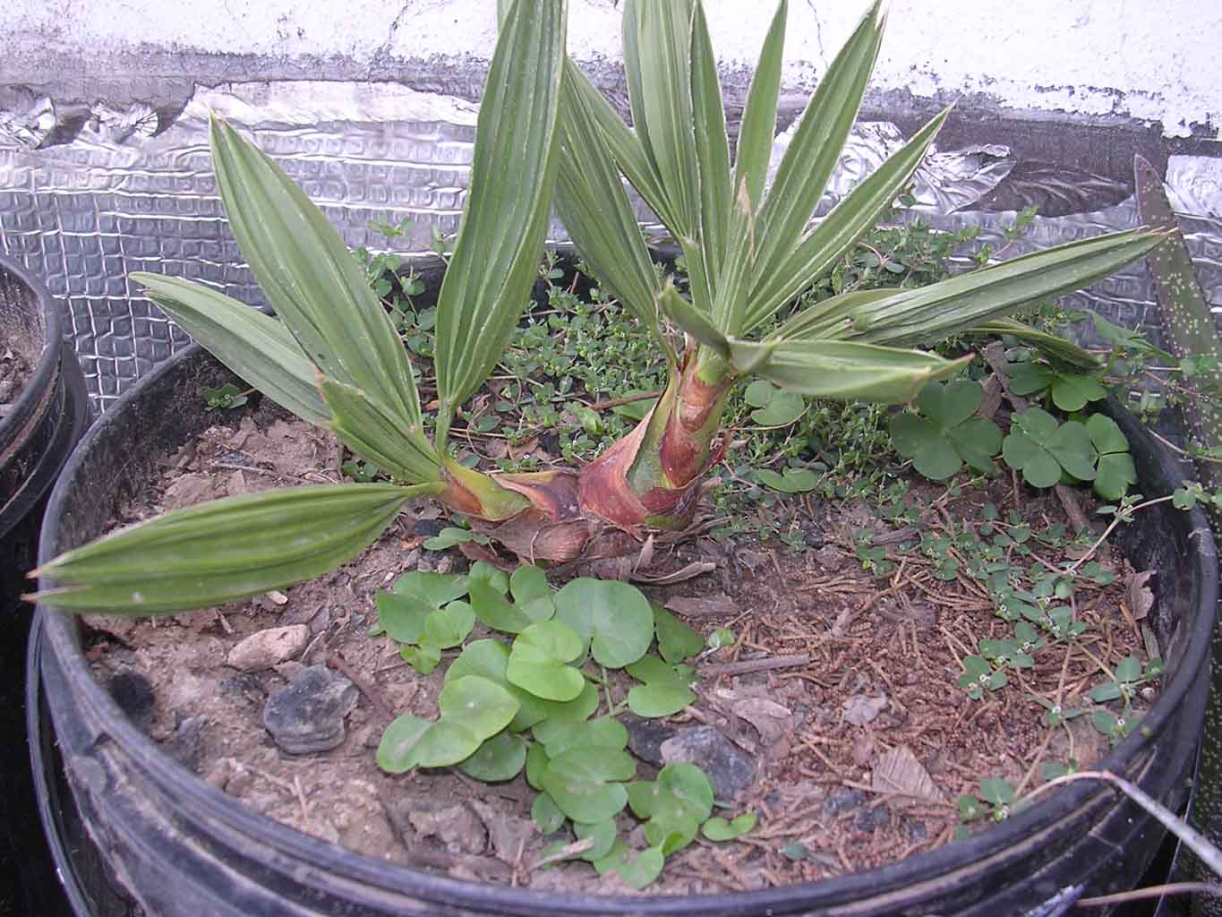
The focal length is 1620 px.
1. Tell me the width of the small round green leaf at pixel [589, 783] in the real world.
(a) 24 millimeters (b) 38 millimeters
(a) 24 millimeters
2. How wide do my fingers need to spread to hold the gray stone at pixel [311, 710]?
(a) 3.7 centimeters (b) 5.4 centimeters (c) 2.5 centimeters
(c) 2.5 centimeters
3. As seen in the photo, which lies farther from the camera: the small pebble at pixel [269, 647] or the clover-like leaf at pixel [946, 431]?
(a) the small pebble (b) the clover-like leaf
(b) the clover-like leaf
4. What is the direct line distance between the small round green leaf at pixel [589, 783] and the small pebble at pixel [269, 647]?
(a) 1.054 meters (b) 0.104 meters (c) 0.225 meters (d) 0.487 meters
(b) 0.104 meters
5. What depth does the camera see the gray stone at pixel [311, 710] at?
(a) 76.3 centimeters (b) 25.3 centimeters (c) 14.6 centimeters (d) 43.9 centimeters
(d) 43.9 centimeters
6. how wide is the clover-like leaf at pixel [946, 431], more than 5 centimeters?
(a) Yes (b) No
(b) No
